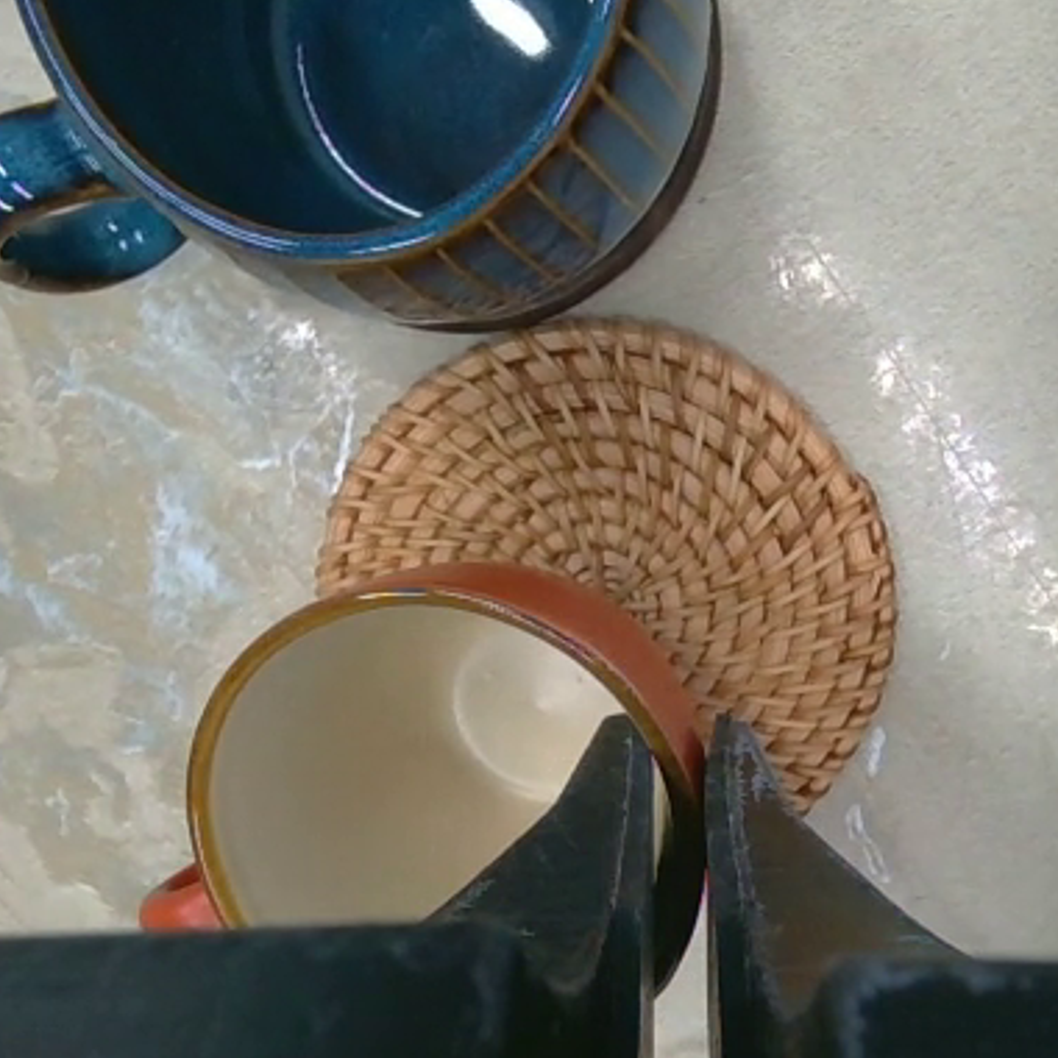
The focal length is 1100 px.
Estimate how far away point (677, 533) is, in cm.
19.6
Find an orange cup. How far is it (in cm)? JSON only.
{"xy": [407, 775], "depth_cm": 16.1}
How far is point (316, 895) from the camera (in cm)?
14.6
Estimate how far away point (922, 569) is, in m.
0.199
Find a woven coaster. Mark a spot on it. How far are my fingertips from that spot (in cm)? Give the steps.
Where the fingertips would meet: at (682, 742), depth ~ 14.9 cm
Woven coaster: at (644, 524), depth ~ 19.7 cm
Ahead = object depth - fingertip depth = 19.7 - 14.9 = 4.8 cm
Right of the fingertips ~ -0.7 cm
Down from the fingertips ~ -3.3 cm
Distance = sqrt(ahead**2 + right**2 + down**2) = sqrt(4.8**2 + (-0.7)**2 + (-3.3)**2) = 5.9 cm
